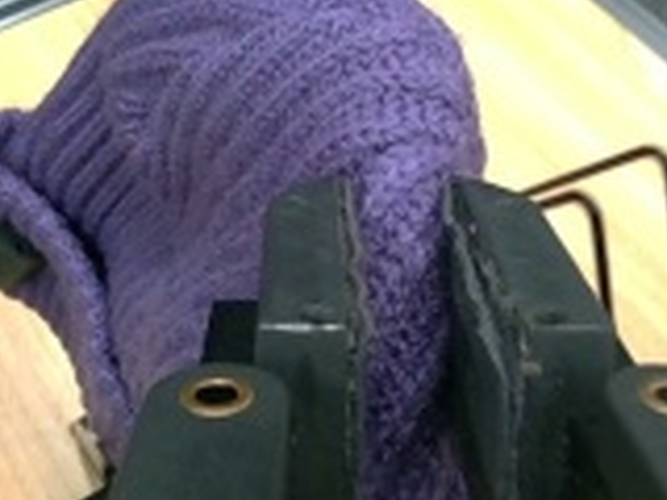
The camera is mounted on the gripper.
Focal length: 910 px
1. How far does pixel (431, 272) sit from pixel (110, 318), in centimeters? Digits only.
11.9
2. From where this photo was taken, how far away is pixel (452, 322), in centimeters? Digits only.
10.1
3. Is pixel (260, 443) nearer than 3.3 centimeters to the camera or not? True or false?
false
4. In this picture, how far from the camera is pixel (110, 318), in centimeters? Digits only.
20.6
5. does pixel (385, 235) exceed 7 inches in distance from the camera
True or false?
false
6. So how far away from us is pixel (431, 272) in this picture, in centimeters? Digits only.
10.5
